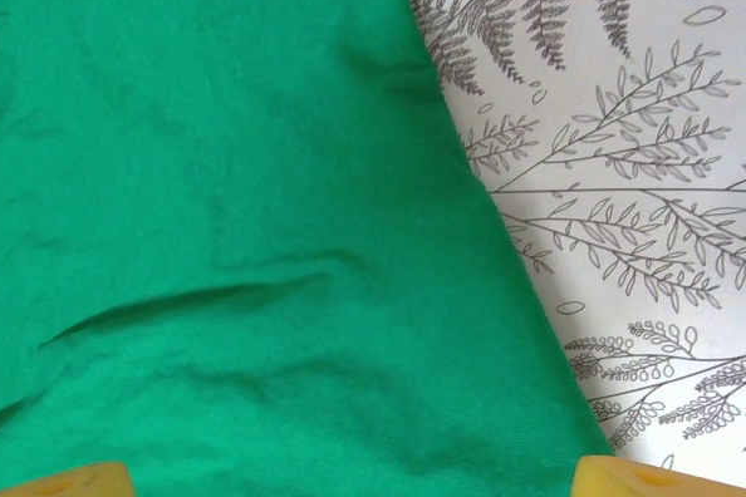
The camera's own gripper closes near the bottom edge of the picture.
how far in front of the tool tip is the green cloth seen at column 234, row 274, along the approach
4.8 inches.
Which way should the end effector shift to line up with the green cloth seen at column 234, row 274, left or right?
Looks like left.
